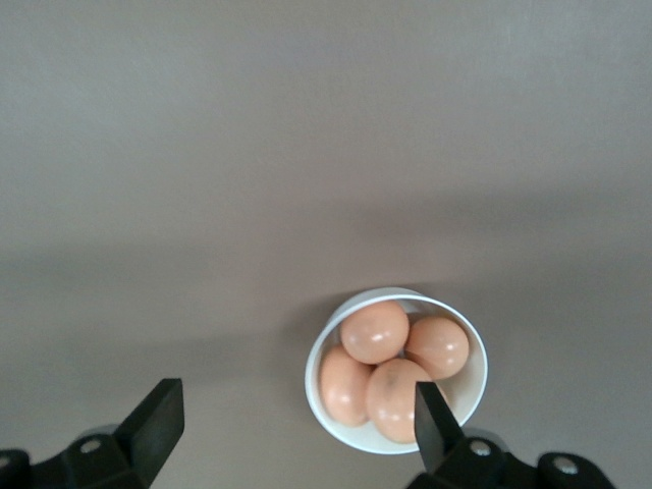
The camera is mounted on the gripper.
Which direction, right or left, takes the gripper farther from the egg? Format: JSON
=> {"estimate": "left"}
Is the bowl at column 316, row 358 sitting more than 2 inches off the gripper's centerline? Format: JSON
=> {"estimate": false}
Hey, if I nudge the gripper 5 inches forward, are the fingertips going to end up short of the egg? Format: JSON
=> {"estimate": false}
